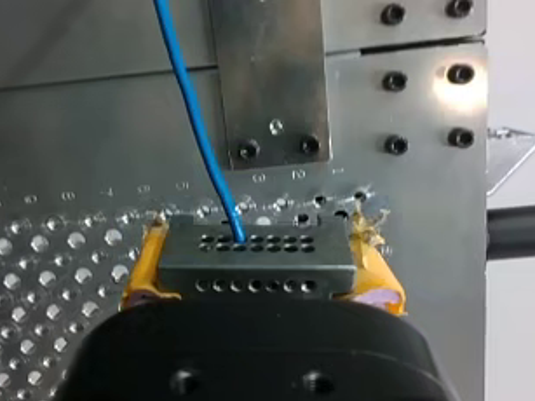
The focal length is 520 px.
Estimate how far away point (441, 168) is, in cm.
27.9
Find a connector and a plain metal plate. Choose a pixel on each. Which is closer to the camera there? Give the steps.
Connector: at (253, 257), depth ≈ 11.5 cm
Plain metal plate: at (265, 79), depth ≈ 26.0 cm
Depths: 11.5 < 26.0
Closer: connector
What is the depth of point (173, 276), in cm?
11.3
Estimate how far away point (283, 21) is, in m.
0.259
